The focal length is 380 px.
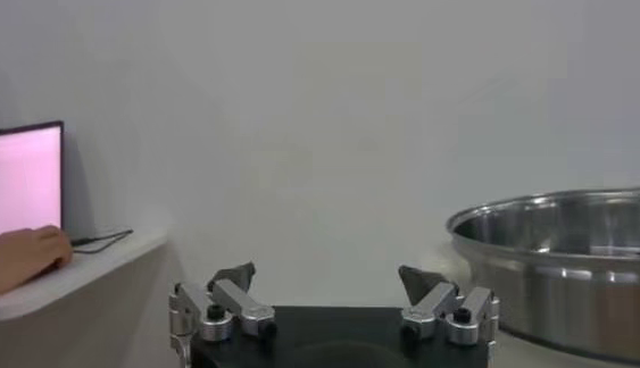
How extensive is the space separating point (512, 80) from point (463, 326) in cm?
60.3

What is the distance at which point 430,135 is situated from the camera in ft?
2.17

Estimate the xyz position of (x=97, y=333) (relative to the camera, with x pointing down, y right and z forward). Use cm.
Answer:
(31.6, -47.2, 78.0)

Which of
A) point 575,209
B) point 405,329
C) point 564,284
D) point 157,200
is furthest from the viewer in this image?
point 157,200

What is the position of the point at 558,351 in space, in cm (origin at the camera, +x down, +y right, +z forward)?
(12.7, 18.1, 28.5)

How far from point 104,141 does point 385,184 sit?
0.56 meters

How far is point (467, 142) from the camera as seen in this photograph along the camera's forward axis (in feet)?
2.15

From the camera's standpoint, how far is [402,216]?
0.69 meters

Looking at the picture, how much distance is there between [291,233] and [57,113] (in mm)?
525

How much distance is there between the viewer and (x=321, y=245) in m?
0.71

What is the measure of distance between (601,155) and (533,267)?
48.1cm

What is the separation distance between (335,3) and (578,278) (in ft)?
1.84

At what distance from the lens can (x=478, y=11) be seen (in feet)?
2.05

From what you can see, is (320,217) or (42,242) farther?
(320,217)

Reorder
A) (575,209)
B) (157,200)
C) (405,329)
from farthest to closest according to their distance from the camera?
(157,200), (575,209), (405,329)

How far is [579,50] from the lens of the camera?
61.6cm

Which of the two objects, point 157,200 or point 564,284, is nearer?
point 564,284

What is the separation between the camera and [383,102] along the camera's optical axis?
66.3 cm

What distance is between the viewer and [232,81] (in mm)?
686

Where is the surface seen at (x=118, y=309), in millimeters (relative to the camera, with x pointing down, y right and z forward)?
(260, -418, 768)

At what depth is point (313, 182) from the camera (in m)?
0.69

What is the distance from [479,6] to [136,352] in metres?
0.94

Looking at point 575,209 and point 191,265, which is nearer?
point 575,209
